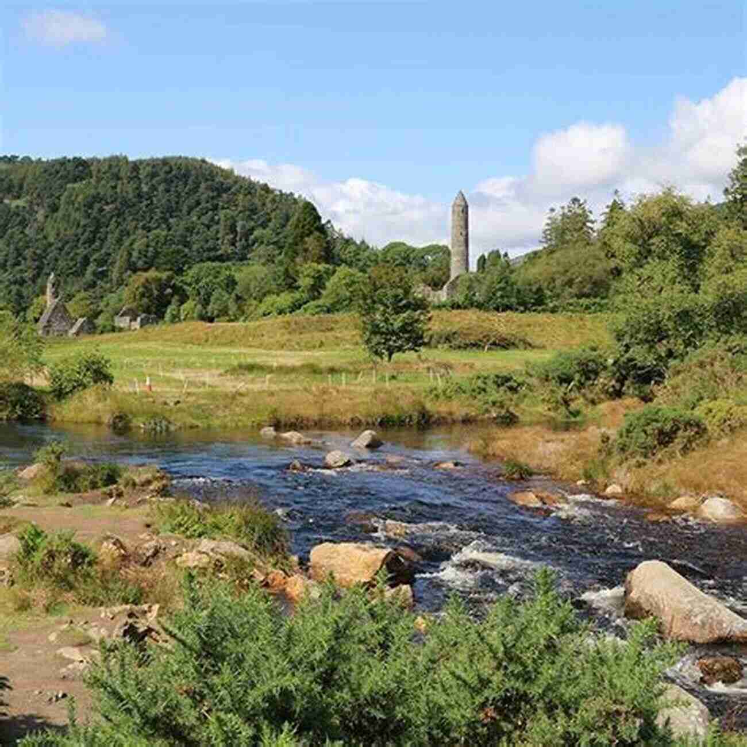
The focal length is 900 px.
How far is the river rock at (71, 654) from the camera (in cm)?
1200.8
